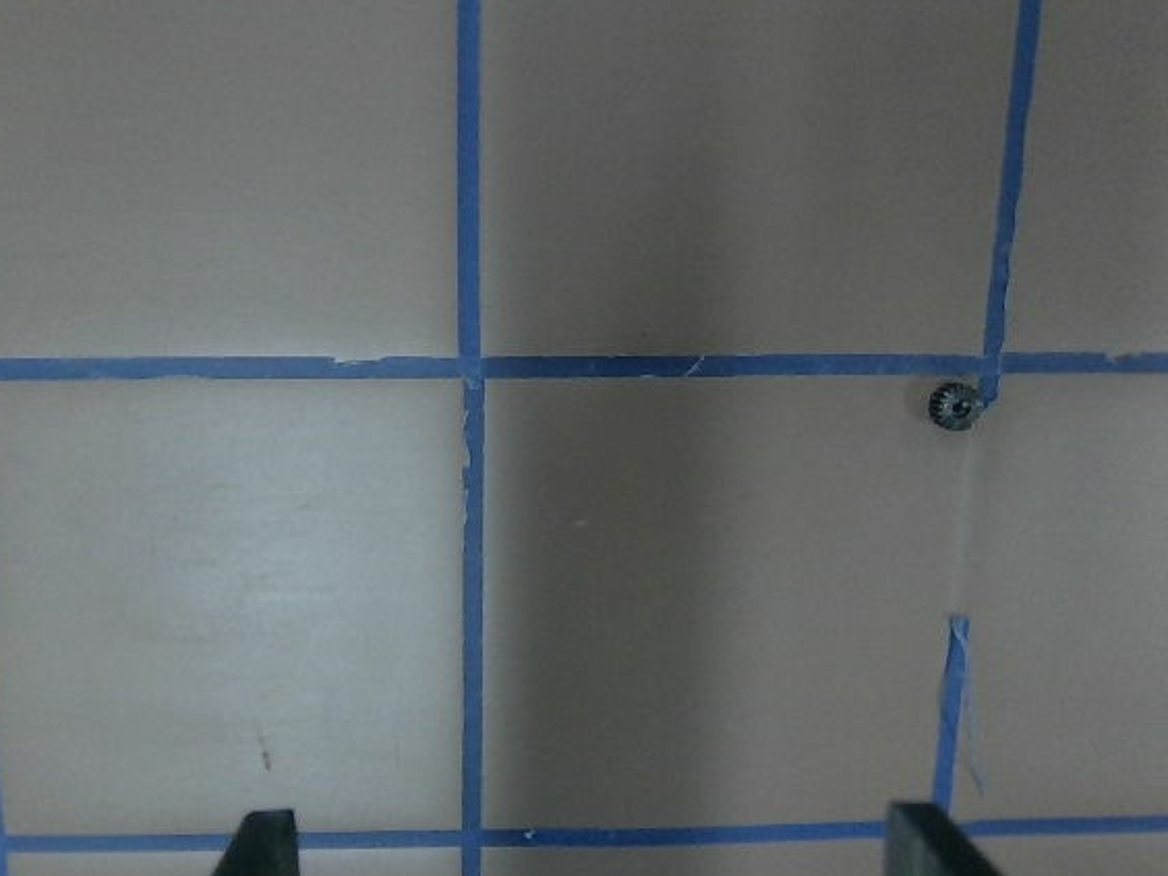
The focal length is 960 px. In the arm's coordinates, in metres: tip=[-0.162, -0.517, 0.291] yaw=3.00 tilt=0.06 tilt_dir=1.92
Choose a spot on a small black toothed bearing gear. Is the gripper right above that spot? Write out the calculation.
Small black toothed bearing gear: at (953, 402)
Where the gripper would land: (523, 495)
Offset right in the picture ~ 0.198 m
Offset up in the picture ~ 0.039 m
Picture right, in the arm's axes = (cos(yaw), sin(yaw)) = (cos(3.00), sin(3.00)) = (-0.990, 0.141)
Picture up, in the arm's axes = (-sin(yaw), cos(yaw)) = (-0.141, -0.990)
Move = offset right * picture right + offset up * picture up = 0.198 * (-0.990, 0.141) + 0.039 * (-0.141, -0.990) = (-0.202, -0.011) m
Goal = tip + move = (-0.162, -0.517) + (-0.202, -0.011) = (-0.364, -0.528) m
Distance to move = sqrt((-0.202)**2 + (-0.011)**2) = 0.202 m
Lined up (within 0.02 m)? 0.202 >= 0.02, so no
